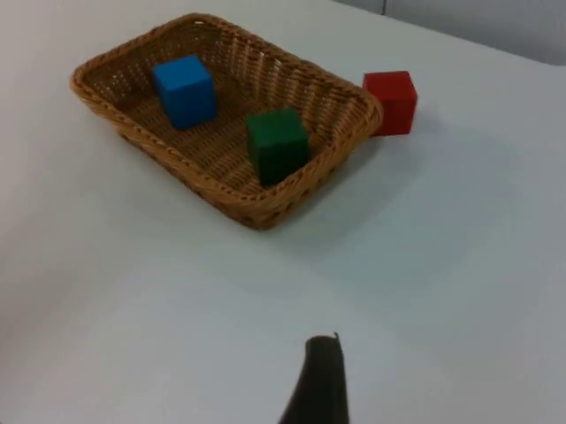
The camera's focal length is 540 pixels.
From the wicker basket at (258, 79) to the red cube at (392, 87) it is 5.9 in.
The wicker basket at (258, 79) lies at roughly 24.1 in from the camera.
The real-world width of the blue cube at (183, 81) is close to 2.3 in.
